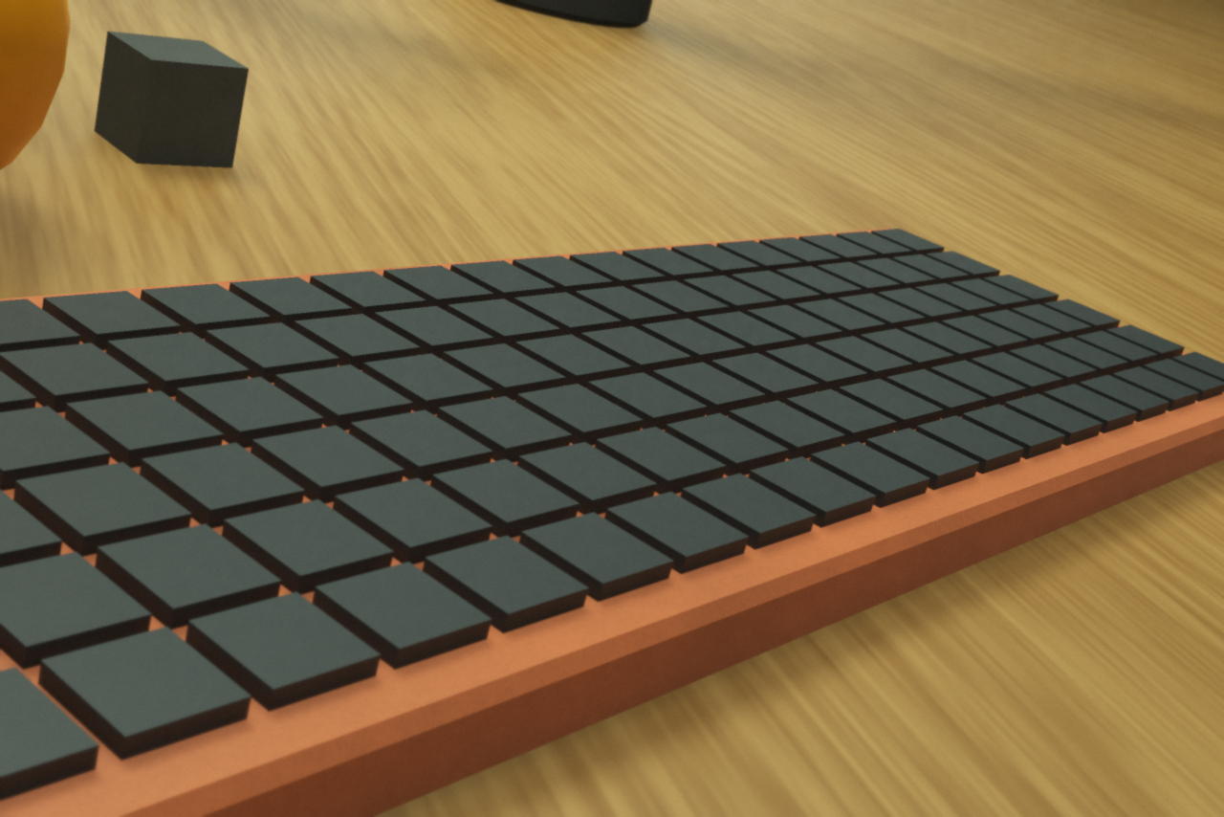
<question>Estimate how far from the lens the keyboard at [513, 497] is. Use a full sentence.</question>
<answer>The distance from the camera to the keyboard at [513, 497] is 24.3 centimeters.</answer>
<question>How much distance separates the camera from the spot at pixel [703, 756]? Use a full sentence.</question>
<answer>The distance from the camera to the spot at pixel [703, 756] is 22.2 centimeters.</answer>
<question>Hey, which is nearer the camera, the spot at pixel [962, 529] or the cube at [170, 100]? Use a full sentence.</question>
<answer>The spot at pixel [962, 529] and the cube at [170, 100] differ in depth, and the closer of them is the spot at pixel [962, 529].</answer>
